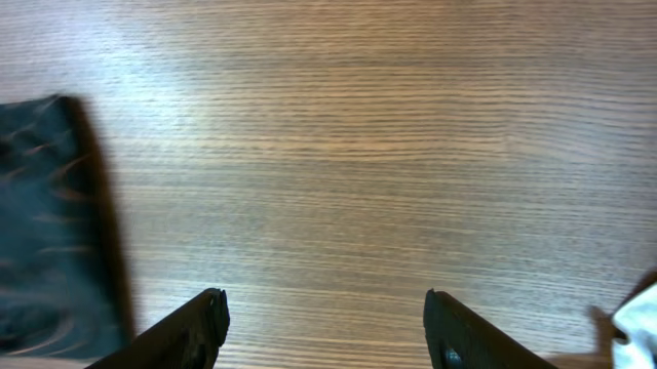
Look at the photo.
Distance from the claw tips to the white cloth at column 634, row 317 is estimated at 20.8 centimetres.
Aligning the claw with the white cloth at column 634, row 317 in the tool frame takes 17.9 centimetres right and 7.9 centimetres down.
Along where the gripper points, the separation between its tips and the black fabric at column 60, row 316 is 10.3 centimetres.
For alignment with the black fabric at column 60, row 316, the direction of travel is left.
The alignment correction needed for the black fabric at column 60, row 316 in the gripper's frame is 19.2 centimetres left and 11.4 centimetres down.
